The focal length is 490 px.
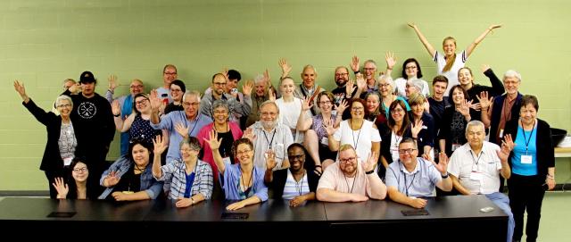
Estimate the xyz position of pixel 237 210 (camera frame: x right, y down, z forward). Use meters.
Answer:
(-0.32, 0.59, 3.25)

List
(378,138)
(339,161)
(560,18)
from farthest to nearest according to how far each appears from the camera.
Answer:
1. (560,18)
2. (378,138)
3. (339,161)

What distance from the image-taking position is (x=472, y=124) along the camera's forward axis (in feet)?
13.1

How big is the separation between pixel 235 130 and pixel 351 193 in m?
1.30

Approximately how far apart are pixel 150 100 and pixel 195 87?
1.39 metres

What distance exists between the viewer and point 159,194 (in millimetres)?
3824

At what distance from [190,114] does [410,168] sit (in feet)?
6.78

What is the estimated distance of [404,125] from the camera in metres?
4.36

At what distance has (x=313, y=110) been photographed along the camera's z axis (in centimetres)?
534

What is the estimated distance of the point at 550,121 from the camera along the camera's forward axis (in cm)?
618

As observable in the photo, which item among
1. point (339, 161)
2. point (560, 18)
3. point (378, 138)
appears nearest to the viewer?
point (339, 161)

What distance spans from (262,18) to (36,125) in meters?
3.23

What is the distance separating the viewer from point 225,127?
4359 millimetres

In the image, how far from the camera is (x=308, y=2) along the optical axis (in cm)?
612

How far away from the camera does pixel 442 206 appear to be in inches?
128

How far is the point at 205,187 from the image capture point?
374 cm

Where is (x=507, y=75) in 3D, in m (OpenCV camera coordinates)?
(2.10, -0.43, 4.65)

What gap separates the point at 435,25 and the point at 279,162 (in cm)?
301

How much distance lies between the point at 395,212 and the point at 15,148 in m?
5.30

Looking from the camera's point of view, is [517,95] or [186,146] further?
[517,95]

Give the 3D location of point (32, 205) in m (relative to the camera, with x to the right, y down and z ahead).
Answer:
(-1.78, 0.60, 3.44)

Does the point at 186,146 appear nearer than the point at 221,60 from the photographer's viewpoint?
Yes

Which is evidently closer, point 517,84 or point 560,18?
point 517,84
